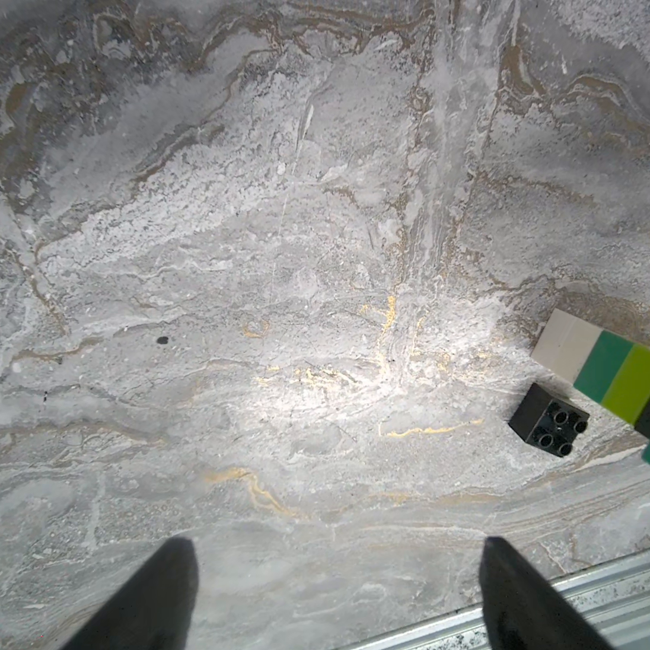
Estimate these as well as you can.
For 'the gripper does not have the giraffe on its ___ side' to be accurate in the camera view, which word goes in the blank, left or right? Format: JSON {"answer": "left"}
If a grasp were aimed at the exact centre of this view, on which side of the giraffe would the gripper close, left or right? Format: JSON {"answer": "left"}
